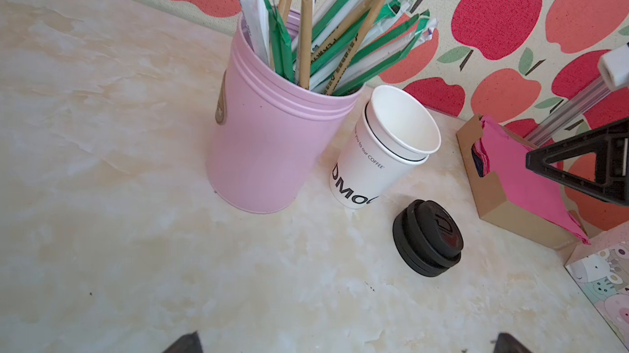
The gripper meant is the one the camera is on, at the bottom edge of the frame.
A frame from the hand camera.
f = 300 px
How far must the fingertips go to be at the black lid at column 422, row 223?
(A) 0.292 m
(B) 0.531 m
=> (A) 0.292 m
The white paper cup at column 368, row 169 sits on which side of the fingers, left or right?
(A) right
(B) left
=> (A) right
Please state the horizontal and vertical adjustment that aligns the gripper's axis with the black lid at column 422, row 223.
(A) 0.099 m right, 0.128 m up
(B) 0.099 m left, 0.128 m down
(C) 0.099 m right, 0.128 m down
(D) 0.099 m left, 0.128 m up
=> (C) 0.099 m right, 0.128 m down
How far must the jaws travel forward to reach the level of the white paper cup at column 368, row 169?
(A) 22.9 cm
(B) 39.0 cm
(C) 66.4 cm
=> (A) 22.9 cm
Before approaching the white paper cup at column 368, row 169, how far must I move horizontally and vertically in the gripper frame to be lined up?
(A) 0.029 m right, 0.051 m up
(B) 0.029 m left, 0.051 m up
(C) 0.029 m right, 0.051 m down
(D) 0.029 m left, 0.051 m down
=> (C) 0.029 m right, 0.051 m down
